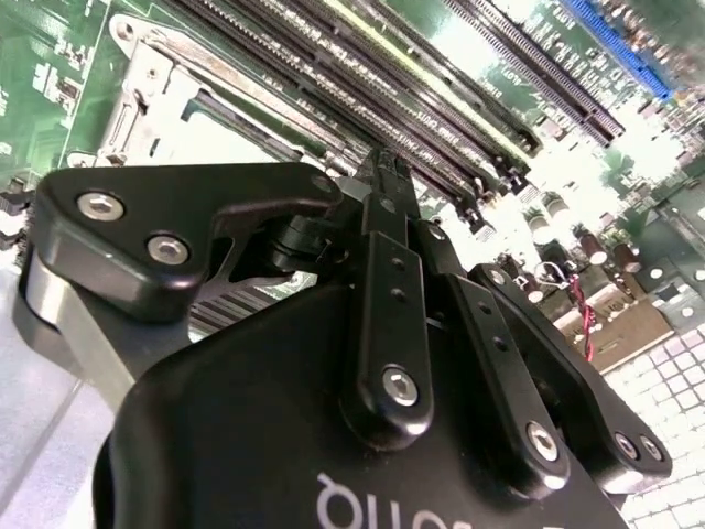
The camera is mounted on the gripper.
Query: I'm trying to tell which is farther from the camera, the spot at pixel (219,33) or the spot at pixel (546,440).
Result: the spot at pixel (219,33)
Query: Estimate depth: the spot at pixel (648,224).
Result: 17.3 centimetres
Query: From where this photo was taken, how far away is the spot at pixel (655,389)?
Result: 15.6 centimetres
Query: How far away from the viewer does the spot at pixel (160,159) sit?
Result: 15.5 centimetres
